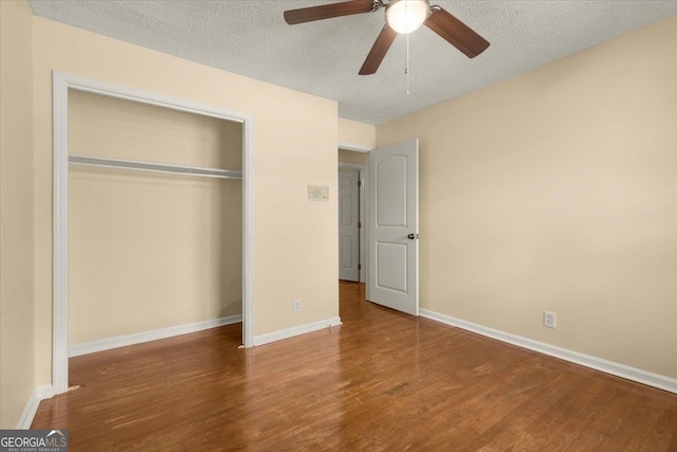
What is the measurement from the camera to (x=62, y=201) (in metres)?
2.04

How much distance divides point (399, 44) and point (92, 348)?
11.7ft

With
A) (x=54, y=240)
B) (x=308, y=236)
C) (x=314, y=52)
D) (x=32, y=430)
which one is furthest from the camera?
(x=308, y=236)

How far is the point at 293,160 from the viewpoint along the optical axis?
3074 millimetres

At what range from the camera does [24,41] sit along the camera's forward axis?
71.1 inches

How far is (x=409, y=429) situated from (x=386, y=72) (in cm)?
266

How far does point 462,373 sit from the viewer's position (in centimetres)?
229

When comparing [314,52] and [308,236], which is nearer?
[314,52]

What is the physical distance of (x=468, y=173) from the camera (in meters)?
3.24

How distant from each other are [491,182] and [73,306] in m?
3.97

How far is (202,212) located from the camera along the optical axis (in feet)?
10.9

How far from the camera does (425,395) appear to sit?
1.99m

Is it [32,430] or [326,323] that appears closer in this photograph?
[32,430]

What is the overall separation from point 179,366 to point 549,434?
2.50m

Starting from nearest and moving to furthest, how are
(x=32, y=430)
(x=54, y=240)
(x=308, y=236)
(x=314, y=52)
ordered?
(x=32, y=430) → (x=54, y=240) → (x=314, y=52) → (x=308, y=236)

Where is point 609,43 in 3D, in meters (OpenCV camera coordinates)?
(2.00, -1.34, 2.27)

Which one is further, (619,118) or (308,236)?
(308,236)

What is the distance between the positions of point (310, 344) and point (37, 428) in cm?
182

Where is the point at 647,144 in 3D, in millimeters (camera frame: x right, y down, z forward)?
(2128, -560, 2113)

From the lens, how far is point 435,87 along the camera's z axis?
3.04 metres

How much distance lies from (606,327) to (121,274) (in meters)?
4.09

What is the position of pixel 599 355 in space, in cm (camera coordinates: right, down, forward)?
(198, 98, 234)

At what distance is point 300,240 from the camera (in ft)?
10.3
